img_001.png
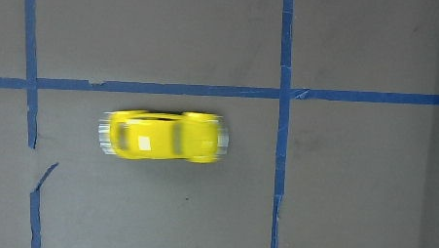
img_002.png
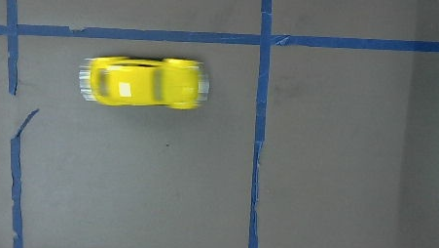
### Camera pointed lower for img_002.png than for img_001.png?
yes

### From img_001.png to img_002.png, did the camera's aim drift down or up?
down

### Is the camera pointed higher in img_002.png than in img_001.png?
no

